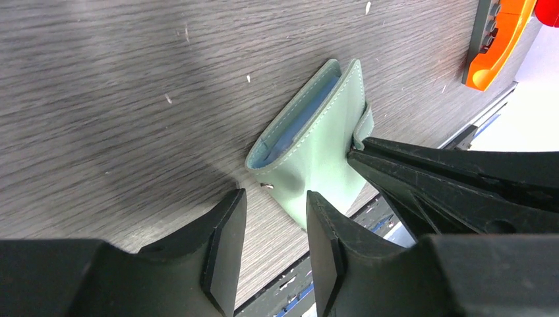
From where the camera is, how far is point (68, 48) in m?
0.075

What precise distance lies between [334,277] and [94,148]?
0.273 ft

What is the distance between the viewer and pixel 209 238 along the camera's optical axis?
0.081m

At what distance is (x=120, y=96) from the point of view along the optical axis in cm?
8.9

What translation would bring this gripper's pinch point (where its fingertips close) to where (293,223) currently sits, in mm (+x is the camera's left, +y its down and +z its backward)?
(-14, 29, -60)

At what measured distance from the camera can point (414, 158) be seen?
14.6cm

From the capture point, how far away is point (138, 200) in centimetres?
11.2

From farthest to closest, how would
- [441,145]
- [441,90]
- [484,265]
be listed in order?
[441,145], [441,90], [484,265]

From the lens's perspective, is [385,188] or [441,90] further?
[441,90]

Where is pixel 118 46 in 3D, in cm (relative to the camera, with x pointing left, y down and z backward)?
(4.7, -3.3, -8.2)

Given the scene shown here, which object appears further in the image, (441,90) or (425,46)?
(441,90)

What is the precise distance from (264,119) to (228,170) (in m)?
0.030

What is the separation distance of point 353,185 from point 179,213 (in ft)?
0.398

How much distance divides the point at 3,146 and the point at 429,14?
9.31 inches

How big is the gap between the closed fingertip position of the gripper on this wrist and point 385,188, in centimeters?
6.8

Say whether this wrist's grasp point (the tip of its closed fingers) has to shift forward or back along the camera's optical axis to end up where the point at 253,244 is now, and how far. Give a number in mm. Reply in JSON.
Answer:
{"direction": "forward", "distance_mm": 36}

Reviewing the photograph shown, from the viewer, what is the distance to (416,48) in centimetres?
20.8

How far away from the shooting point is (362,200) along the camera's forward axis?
28.4cm

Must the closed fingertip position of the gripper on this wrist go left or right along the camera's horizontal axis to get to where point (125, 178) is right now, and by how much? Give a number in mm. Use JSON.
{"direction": "left", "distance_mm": 53}

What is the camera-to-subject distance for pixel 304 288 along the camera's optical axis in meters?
0.291

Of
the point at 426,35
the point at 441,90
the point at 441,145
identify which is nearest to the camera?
the point at 426,35

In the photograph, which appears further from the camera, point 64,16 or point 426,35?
point 426,35

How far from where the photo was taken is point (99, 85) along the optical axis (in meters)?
0.084

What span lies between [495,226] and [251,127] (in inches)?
4.35

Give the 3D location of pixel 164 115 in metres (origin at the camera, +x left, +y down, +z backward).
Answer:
(0.041, -0.016, -0.102)

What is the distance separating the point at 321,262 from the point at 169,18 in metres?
0.091

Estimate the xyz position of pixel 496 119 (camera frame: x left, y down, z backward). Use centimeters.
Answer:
(-46.7, -8.5, -60.7)
